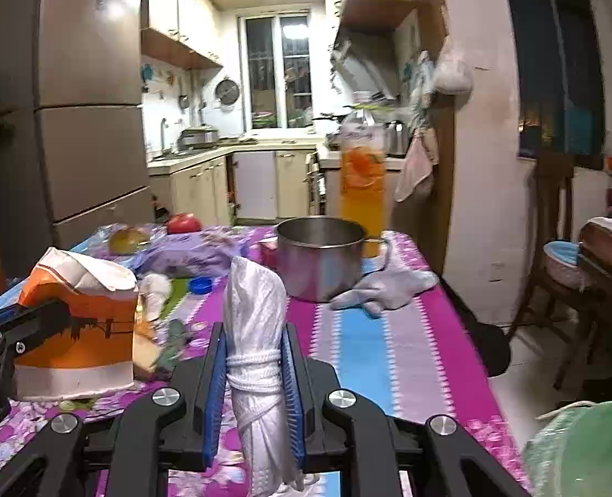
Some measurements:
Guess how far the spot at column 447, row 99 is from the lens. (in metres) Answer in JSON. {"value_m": 1.281}
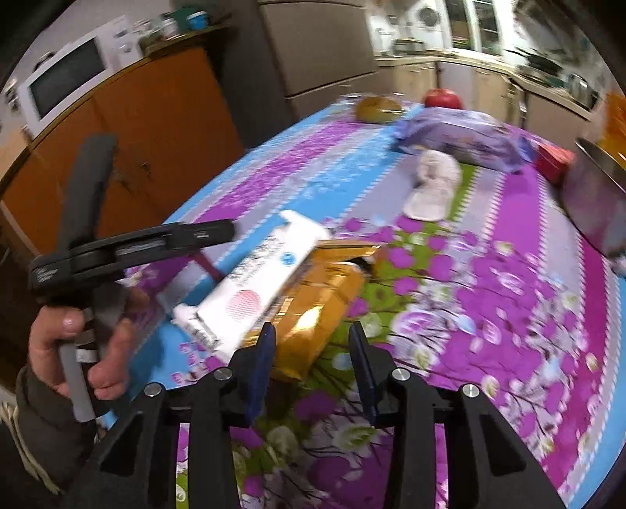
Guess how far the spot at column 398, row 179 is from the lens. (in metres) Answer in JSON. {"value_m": 0.249}
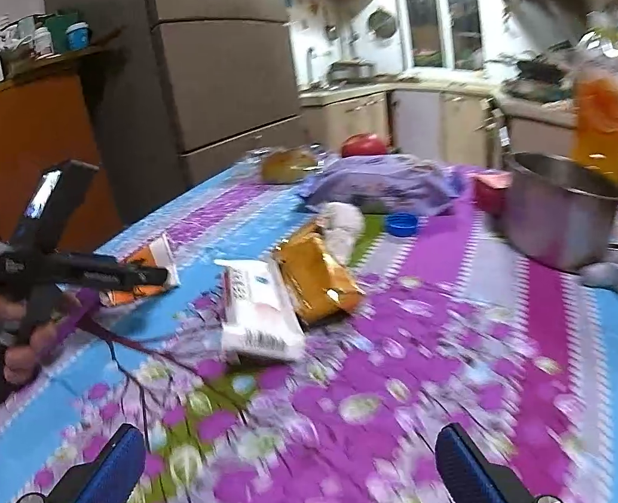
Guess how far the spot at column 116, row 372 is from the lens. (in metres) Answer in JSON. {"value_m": 0.251}
